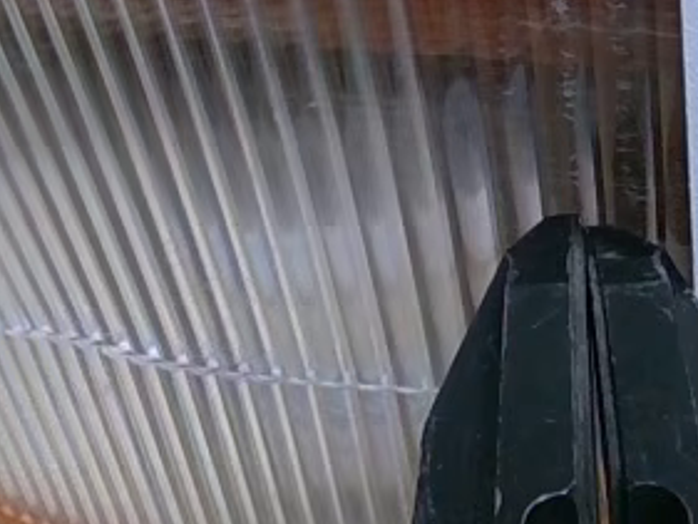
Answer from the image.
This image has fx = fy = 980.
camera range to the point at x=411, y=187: 14.1cm.
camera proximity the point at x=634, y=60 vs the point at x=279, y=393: The point at x=634, y=60.
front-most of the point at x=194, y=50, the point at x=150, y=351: The point at x=194, y=50.
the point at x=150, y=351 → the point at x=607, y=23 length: 12.6cm.
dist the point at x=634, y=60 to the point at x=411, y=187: 4.2cm.
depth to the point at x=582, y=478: 7.1cm.
